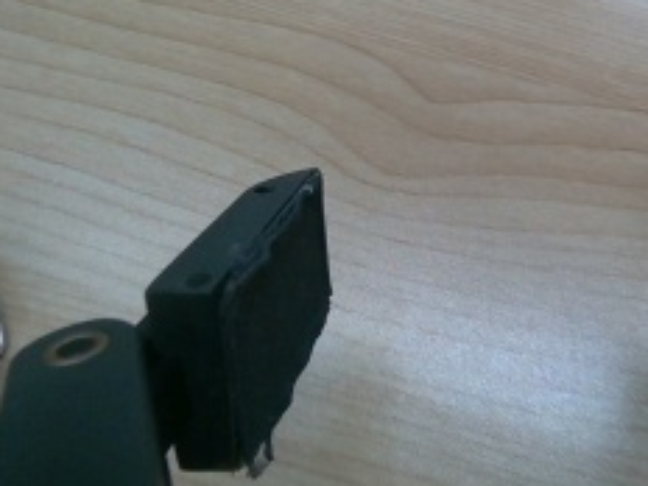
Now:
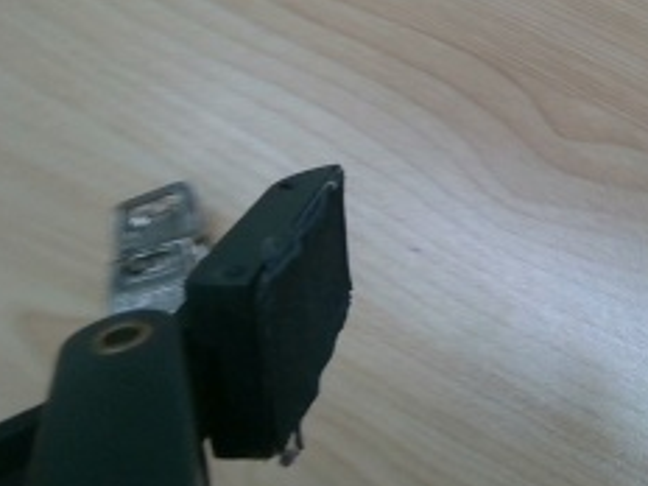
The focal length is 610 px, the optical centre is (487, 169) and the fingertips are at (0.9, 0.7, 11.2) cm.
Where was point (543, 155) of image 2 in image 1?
[415, 124]
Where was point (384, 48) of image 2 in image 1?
[212, 44]
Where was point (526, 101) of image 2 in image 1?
[387, 73]
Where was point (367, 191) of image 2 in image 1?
[199, 199]
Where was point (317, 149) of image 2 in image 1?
[134, 164]
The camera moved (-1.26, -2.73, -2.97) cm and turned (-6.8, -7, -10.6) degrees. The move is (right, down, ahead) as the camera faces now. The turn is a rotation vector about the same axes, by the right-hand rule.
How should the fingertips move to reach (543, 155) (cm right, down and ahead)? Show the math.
In image 1: (415, 124)
Lens distortion: small
Without the rotation = (415, 124) rotated by (6.8, 7, 10.6) degrees = (505, 45)
Shift in y = 45 - 155 = -110 px
Pixels from centre = 45 - 169 = -124 px
Depth = (focal length × move down - pixels from centre × move ahead) / shift = (610 × (-2.73) - (-124) × (-2.97)) / (-110) = (-1665.3 - 368.28) / (-110) = -2033.58 / (-110) = 18.5 cm
Right of the camera = (x - centre x) × depth / focal length = (543 - 487) × 18.5 / 610 = 1.7 cm
Down from the camera = (y - centre y) × depth / focal length = (155 - 169) × 18.5 / 610 = -0.4 cm
Offset = (right, down, depth) - fingertips = (1.7, -0.4, 18.5) - (0.9, 0.7, 11.2) = (0.8, -1.1, 7.3) cm
If I closed now, would that point be between the fingertips? no
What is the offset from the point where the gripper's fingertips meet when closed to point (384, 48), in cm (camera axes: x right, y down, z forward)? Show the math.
In image 1: (212, 44)
Lens distortion: small
Without the rotation = (212, 44) rotated by (6.8, 7, 10.6) degrees = (323, -68)
Shift in y = -68 - 48 = -116 px
Pixels from centre = -68 - 169 = -237 px
Depth = (focal length × move down - pixels from centre × move ahead) / shift = (610 × (-2.73) - (-237) × (-2.97)) / (-116) = (-1665.3 - 703.89) / (-116) = -2369.19 / (-116) = 20.4 cm
Right of the camera = (x - centre x) × depth / focal length = (384 - 487) × 20.4 / 610 = -3.4 cm
Down from the camera = (y - centre y) × depth / focal length = (48 - 169) × 20.4 / 610 = -4.0 cm
Offset = (right, down, depth) - fingertips = (-3.4, -4.0, 20.4) - (0.9, 0.7, 11.2) = (-4.3, -4.7, 9.2) cm
If I closed now, would that point be between the fingertips? no
